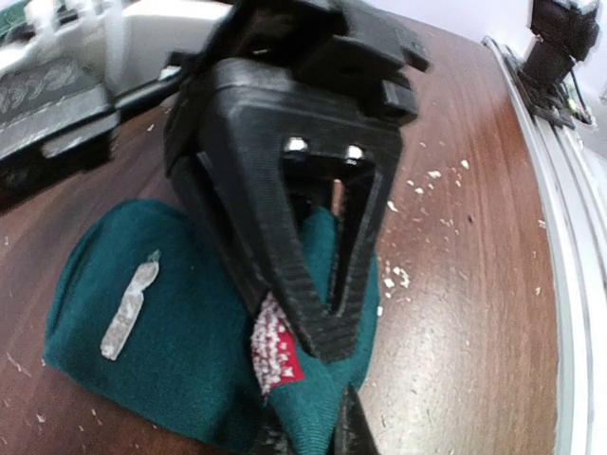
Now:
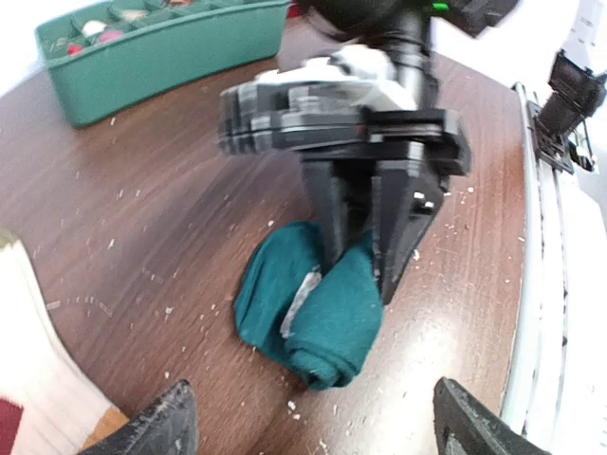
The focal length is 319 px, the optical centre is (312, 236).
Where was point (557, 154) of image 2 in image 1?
[553, 107]
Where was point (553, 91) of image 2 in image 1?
[535, 36]
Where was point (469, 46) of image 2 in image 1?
[427, 3]
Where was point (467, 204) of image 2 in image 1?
[464, 185]
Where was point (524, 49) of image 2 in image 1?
out of view
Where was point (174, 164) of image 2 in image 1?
[52, 195]
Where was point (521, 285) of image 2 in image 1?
[555, 291]
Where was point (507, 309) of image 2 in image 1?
[545, 333]
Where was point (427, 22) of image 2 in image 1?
out of view
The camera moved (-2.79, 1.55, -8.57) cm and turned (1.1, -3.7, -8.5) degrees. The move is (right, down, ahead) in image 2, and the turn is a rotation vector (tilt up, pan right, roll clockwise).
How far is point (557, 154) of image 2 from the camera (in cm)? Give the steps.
In image 1: (553, 107)
Lens distortion: too large to triangulate
Depth by eye ≈ 34.4 cm
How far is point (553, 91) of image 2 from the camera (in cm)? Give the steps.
In image 1: (535, 36)
Lens distortion: too large to triangulate
Depth by eye ≈ 35.1 cm
